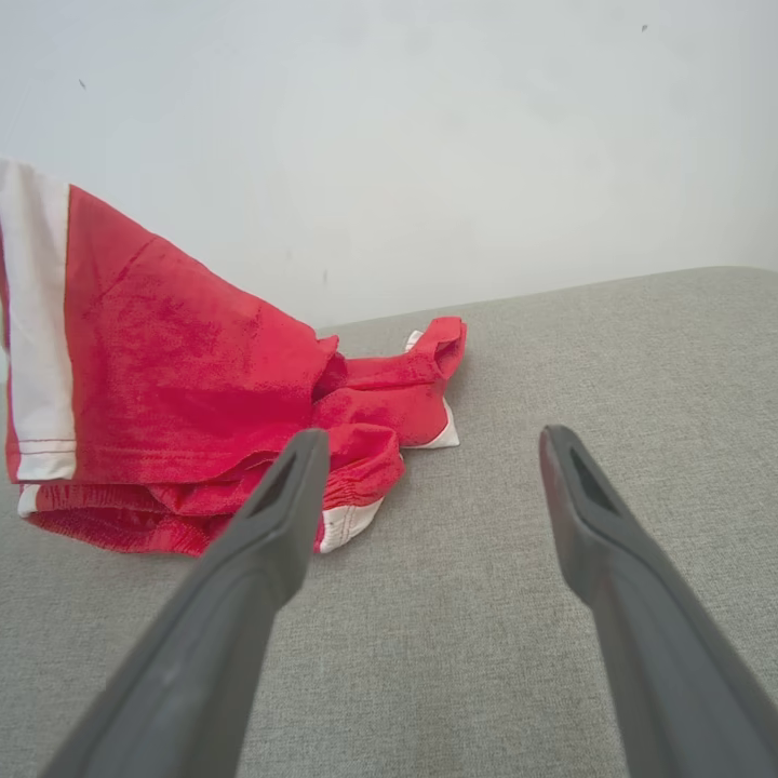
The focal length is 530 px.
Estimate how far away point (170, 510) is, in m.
0.268
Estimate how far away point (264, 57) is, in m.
0.518
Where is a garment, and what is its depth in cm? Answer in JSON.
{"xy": [171, 376], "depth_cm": 24.8}
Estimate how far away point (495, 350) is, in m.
0.414
